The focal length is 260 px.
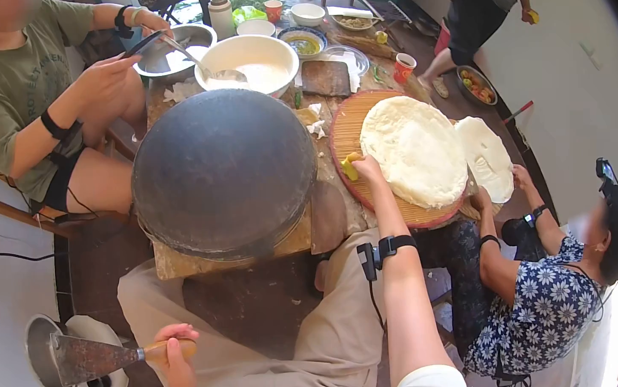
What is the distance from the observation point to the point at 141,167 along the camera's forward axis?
1.456 feet

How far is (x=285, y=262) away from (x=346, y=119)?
22.12 inches

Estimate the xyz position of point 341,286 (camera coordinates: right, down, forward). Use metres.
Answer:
(0.072, 0.191, 0.525)

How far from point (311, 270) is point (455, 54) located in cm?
123.5

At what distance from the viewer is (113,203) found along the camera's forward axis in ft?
1.912

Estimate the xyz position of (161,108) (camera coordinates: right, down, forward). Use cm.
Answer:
(-43.7, -26.4, 67.5)

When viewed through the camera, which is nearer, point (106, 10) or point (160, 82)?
point (106, 10)

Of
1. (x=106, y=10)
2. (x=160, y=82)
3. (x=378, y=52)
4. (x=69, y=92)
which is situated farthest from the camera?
(x=378, y=52)

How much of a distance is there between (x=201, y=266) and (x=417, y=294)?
0.433 meters

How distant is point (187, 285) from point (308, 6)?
1207mm

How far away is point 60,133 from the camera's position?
1.072 ft

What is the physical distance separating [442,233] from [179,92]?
2.895 feet

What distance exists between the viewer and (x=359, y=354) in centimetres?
42.1

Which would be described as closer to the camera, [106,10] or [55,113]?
[55,113]

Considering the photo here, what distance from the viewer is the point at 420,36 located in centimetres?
174.5

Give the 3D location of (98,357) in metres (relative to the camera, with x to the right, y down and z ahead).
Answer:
(-0.231, 0.193, 0.183)

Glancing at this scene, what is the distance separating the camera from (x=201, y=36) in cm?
72.4

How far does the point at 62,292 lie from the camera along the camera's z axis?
25.07 inches

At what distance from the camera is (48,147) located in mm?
297

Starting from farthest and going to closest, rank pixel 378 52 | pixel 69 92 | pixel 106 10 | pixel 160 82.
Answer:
pixel 378 52 > pixel 160 82 > pixel 106 10 > pixel 69 92

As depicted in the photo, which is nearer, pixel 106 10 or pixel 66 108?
pixel 66 108

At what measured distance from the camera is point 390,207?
17.87 inches

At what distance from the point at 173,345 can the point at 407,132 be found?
0.712m
